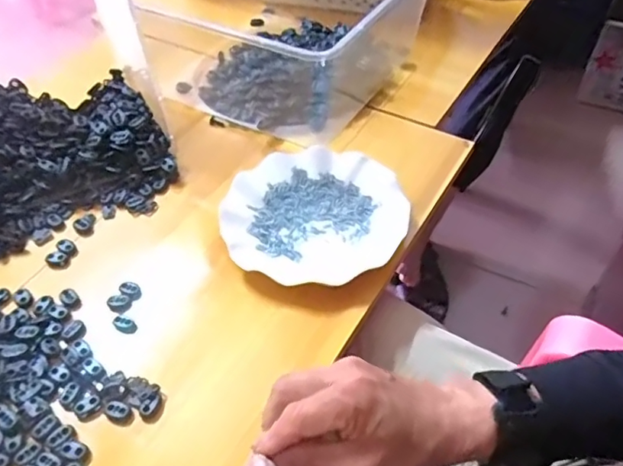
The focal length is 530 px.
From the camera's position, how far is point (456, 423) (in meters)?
0.337

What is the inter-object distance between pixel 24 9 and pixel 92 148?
196 mm

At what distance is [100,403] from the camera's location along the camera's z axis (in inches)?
16.64

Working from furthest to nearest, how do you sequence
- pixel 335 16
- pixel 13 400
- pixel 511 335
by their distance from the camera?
pixel 511 335, pixel 335 16, pixel 13 400

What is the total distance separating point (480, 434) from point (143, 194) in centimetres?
42.3

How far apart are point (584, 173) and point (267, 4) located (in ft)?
3.092

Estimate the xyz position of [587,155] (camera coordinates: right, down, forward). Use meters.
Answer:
(0.714, -0.199, 1.391)

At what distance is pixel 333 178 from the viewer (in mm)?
586

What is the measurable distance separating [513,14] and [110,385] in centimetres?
81.8

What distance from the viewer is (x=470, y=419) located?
34.0cm

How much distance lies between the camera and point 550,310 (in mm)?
1119

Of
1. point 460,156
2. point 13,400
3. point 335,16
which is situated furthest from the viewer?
point 335,16

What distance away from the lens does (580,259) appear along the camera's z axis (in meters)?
1.232

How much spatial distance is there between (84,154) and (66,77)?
0.142 m

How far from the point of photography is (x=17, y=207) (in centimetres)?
56.3

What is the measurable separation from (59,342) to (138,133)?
0.251 m

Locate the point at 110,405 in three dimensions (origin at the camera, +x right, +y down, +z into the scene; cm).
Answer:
(-16.0, 13.7, 42.1)

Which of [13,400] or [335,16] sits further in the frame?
[335,16]

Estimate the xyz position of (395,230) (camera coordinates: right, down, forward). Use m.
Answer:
(0.082, -0.002, 0.518)

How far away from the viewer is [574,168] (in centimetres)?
138.6

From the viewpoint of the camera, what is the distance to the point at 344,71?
70.2cm

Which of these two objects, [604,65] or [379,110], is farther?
[604,65]

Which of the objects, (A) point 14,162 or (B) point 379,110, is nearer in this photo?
(A) point 14,162
